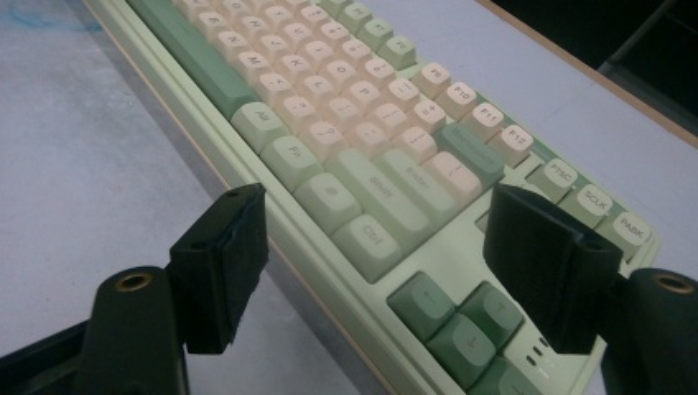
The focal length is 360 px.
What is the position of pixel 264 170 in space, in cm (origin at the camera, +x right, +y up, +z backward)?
(-3.4, 1.1, -14.6)

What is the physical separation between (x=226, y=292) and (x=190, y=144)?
4.76 inches

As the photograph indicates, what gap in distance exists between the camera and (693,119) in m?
1.261

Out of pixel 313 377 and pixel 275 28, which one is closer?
pixel 313 377

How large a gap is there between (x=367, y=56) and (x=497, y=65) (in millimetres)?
181

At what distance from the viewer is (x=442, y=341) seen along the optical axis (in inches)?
4.59

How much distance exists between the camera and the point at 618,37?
1.306m

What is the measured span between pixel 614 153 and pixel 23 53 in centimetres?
39.0

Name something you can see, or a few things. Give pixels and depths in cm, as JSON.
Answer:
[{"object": "keyboard", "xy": [354, 124], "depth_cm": 16.8}]

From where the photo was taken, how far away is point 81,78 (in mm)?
177

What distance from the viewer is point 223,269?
6.9 cm

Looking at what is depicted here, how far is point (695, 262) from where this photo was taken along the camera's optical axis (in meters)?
0.225

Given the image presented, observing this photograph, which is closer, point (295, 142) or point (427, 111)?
point (295, 142)

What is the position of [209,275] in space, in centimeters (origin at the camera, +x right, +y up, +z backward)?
(-2.6, -1.5, -6.6)

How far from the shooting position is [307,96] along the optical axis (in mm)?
174

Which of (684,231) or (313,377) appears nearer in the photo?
(313,377)

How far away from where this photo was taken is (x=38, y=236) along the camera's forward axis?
12.6cm

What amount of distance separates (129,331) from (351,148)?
0.113 m
